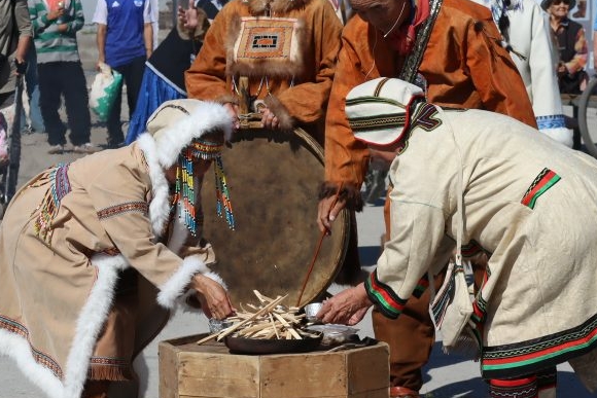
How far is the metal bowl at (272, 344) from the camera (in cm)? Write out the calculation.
Opposite edges: (224, 345), (321, 345)
Real size ≈ 32.0 cm
Size in pixels = 321 - 224 = 97 px
Focal length ≈ 1830 px
Depth = focal length × real size / size in pixels = 1830 × 32.0 / 97 = 603.7 cm
